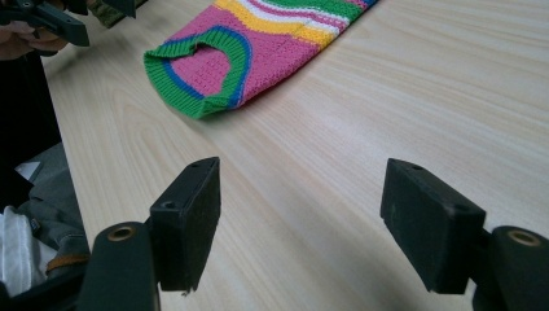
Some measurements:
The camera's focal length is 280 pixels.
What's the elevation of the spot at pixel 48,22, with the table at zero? It's 7.0cm up.
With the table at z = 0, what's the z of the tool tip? I'd estimate 3.9cm.
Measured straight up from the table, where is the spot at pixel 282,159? Its height is 0.0cm.
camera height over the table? It's 13.3cm up.
